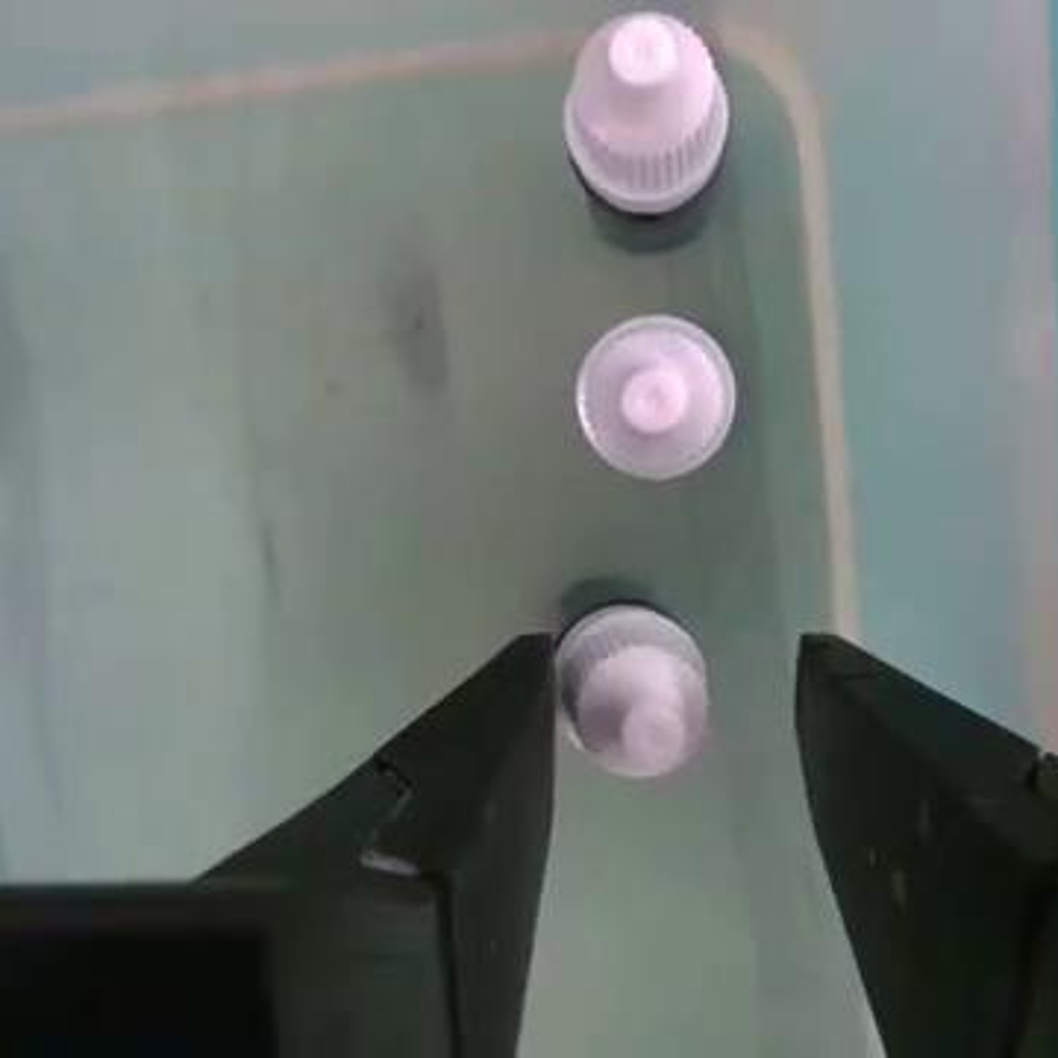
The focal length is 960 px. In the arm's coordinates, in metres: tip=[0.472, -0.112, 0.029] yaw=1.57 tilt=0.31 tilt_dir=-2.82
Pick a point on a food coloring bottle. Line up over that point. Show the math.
Food coloring bottle: at (633, 683)
Spot straight below the gripper: (694, 682)
Gap right in the picture ≈ -0.007 m
Gap up in the picture ≈ 0.000 m
Picture right, in the arm's axes = (cos(yaw), sin(yaw)) = (cos(1.57), sin(1.57)) = (0.001, 1.000)
Picture up, in the arm's axes = (-sin(yaw), cos(yaw)) = (-1.000, 0.001)
Move = gap right * picture right + gap up * picture up = -0.007 * (0.001, 1.000) + 0.000 * (-1.000, 0.001) = (0.000, -0.007) m
New position = tip + move = (0.472, -0.112) + (0.000, -0.007) = (0.472, -0.119) m
Length of the move = sqrt(0.000^2 + (-0.007)^2) = 0.007 m
Lined up already (within 0.02 m)? 0.007 < 0.02, so yes
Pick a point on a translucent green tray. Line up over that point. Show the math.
Translucent green tray: at (110, 442)
Spot straight below the gripper: (694, 682)
Gap right in the picture ≈ -0.089 m
Gap up in the picture ≈ 0.028 m
Picture right, in the arm's axes = (cos(yaw), sin(yaw)) = (cos(1.57), sin(1.57)) = (0.001, 1.000)
Picture up, in the arm's axes = (-sin(yaw), cos(yaw)) = (-1.000, 0.001)
Move = gap right * picture right + gap up * picture up = -0.089 * (0.001, 1.000) + 0.028 * (-1.000, 0.001) = (-0.028, -0.089) m
New position = tip + move = (0.472, -0.112) + (-0.028, -0.089) = (0.444, -0.201) m
Length of the move = sqrt((-0.028)^2 + (-0.089)^2) = 0.093 m
Lined up already (within 0.02 m)? 0.093 >= 0.02, so no
